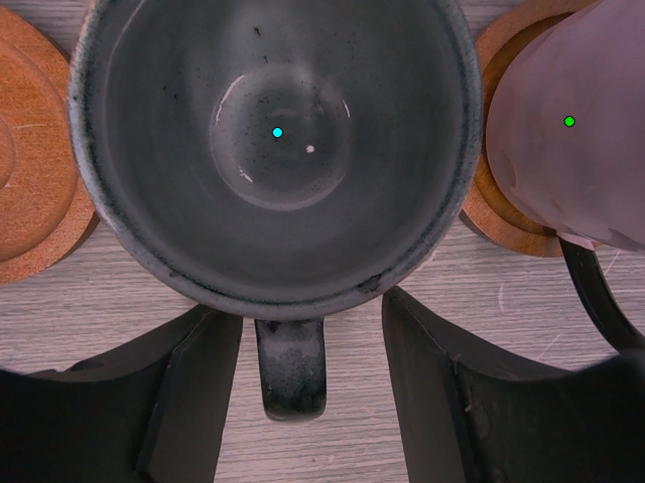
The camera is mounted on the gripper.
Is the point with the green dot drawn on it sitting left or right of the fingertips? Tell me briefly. Right!
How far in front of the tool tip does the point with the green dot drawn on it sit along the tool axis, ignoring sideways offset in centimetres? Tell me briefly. Around 1.4cm to go.
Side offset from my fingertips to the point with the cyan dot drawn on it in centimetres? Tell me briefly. Something like 1.0cm left.
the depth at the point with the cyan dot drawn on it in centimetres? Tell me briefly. Approximately 12.5cm.
